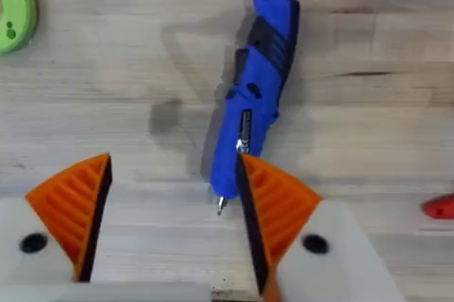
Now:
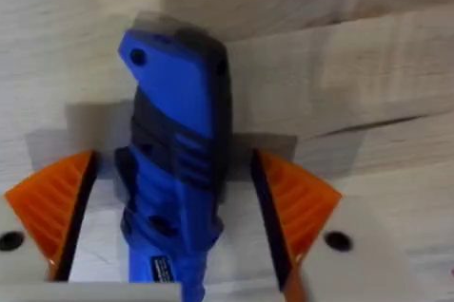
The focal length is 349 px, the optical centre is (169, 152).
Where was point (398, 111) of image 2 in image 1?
[377, 67]
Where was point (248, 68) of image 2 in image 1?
[304, 29]
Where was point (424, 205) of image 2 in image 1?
[395, 138]
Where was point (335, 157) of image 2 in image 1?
[343, 91]
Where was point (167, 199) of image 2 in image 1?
[259, 73]
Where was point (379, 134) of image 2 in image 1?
[367, 80]
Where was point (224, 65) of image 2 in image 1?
[298, 9]
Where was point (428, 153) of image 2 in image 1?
[395, 98]
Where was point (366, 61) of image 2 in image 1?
[361, 35]
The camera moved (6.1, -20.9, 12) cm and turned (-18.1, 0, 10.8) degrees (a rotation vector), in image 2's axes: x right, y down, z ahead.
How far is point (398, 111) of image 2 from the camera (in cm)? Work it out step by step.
Match in image 1: (377, 67)
Lens distortion: small
Without the rotation = (377, 67) rotated by (18.1, 0, -10.8) degrees = (377, -111)
Disparity in y = -111 - 111 = -222 px
Pixels from centre = -111 - 152 = -263 px
Depth = (focal length × move down - pixels from centre × move ahead) / disparity = (349 × (-20.9) - (-263) × 12) / (-222) = (-7294.1 - (-3156)) / (-222) = -4138.1 / (-222) = 18.6 cm
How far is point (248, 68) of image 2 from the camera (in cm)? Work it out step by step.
Match in image 1: (304, 29)
Lens distortion: small
Without the rotation = (304, 29) rotated by (18.1, 0, -10.8) degrees = (289, -146)
Disparity in y = -146 - 68 = -214 px
Pixels from centre = -146 - 152 = -298 px
Depth = (focal length × move down - pixels from centre × move ahead) / disparity = (349 × (-20.9) - (-298) × 12) / (-214) = (-7294.1 - (-3576)) / (-214) = -3718.1 / (-214) = 17.4 cm
